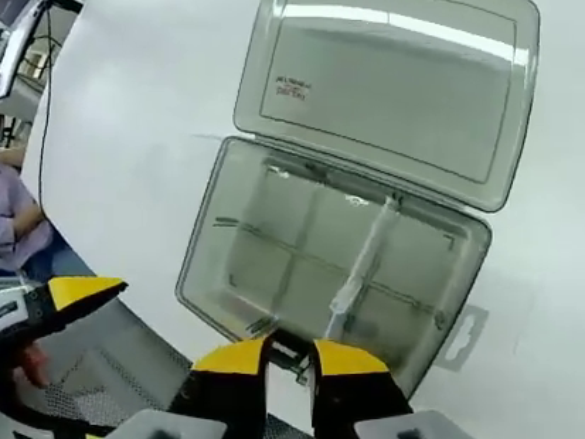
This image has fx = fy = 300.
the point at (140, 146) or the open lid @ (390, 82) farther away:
point at (140, 146)
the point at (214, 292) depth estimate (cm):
21.7
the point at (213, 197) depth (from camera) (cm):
18.6
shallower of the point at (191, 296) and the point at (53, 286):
point at (53, 286)
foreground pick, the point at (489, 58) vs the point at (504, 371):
point at (489, 58)
